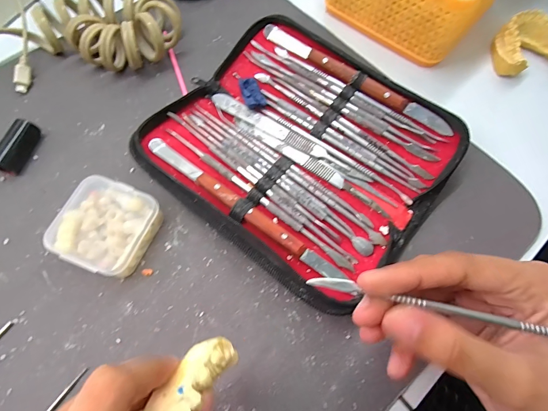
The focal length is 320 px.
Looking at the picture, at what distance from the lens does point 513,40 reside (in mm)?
276

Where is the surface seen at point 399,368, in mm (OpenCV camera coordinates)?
(59, 76, 150)

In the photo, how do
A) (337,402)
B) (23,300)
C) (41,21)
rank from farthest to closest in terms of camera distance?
(41,21) → (23,300) → (337,402)

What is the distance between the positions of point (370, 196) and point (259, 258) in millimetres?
93

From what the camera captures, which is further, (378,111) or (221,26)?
(221,26)

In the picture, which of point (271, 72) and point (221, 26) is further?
point (221, 26)

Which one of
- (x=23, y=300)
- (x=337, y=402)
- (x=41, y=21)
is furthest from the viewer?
(x=41, y=21)

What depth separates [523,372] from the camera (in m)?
0.13

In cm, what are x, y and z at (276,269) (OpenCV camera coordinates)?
(0.2, 3.9, 19.9)

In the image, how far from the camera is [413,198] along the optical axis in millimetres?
226

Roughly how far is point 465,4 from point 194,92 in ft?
0.70

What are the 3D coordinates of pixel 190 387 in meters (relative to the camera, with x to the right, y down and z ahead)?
(-0.035, 0.076, 0.135)

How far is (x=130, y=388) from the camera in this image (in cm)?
10.6

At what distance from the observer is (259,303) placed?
20.2 cm

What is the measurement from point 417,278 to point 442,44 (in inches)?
8.81

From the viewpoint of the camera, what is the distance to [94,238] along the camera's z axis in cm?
20.9

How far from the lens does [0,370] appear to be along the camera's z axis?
188 millimetres

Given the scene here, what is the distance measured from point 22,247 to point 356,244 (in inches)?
8.84

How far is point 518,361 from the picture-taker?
133mm

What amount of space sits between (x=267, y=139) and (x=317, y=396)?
0.572ft

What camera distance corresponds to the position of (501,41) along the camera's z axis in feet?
0.93

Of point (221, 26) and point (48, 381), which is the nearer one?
point (48, 381)

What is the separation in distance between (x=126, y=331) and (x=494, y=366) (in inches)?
7.65
